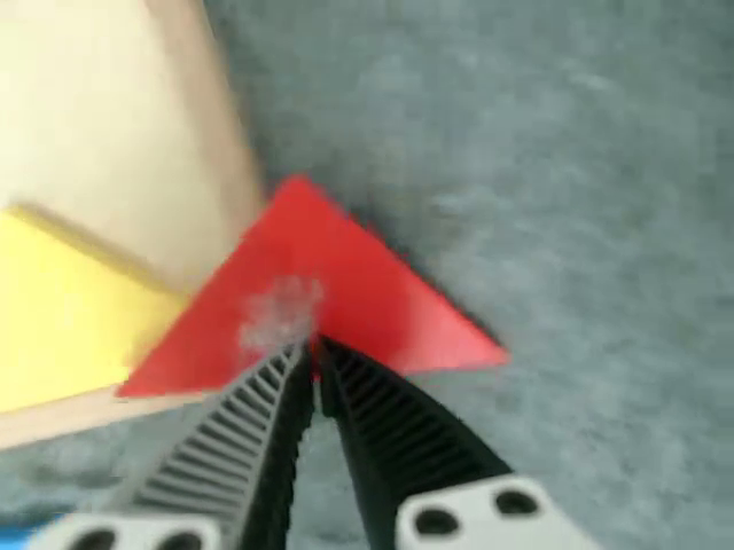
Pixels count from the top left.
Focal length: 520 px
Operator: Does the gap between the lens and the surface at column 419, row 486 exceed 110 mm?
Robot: no
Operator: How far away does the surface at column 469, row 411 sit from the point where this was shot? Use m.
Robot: 0.13
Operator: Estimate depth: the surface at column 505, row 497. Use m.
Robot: 0.07
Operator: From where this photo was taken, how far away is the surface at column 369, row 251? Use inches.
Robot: 5
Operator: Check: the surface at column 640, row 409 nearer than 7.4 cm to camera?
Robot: no
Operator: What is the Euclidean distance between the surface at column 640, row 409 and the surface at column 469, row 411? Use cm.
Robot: 4
